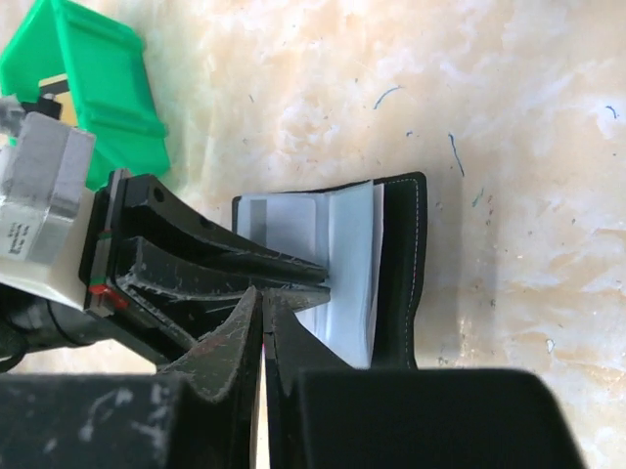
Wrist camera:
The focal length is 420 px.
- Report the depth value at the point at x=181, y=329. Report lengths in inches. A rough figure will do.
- around 8 inches
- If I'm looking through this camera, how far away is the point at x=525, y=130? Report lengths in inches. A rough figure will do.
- around 8 inches
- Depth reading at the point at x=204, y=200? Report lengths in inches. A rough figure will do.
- around 13 inches
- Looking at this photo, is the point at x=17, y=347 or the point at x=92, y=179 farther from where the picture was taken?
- the point at x=92, y=179
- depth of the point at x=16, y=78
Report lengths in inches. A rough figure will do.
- around 14 inches
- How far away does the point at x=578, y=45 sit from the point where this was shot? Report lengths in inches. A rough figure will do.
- around 8 inches
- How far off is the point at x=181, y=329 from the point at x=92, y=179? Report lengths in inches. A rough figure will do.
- around 7 inches
